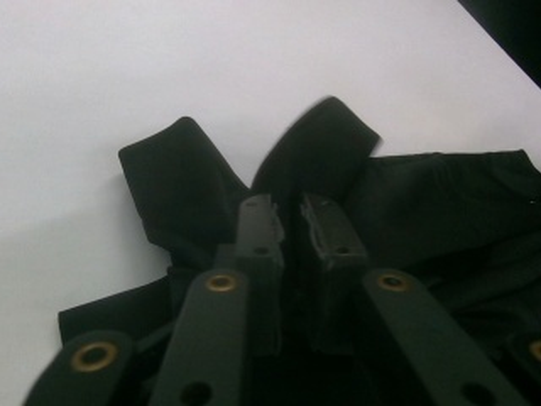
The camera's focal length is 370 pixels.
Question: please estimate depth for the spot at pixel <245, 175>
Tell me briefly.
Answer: The depth of the spot at pixel <245, 175> is 0.190 m.

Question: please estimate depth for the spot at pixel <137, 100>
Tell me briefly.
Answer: The depth of the spot at pixel <137, 100> is 0.184 m.

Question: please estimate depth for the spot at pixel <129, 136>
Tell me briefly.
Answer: The depth of the spot at pixel <129, 136> is 0.171 m.

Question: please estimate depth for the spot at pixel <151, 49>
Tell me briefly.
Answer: The depth of the spot at pixel <151, 49> is 0.206 m.

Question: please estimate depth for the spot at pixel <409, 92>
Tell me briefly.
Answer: The depth of the spot at pixel <409, 92> is 0.310 m.

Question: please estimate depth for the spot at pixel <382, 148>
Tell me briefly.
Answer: The depth of the spot at pixel <382, 148> is 0.255 m.

